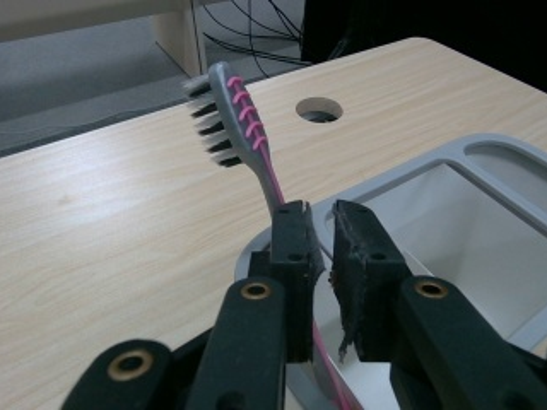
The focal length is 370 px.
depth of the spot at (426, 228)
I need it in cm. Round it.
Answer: 19 cm.
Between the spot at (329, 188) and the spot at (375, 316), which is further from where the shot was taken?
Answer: The spot at (329, 188).
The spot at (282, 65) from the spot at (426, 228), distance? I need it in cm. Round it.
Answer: 166 cm.
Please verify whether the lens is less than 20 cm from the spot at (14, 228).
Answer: No.
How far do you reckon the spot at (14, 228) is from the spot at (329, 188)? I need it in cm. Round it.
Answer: 24 cm.
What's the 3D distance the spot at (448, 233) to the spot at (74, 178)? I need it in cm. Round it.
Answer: 29 cm.
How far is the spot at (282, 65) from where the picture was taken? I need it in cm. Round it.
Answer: 171 cm.
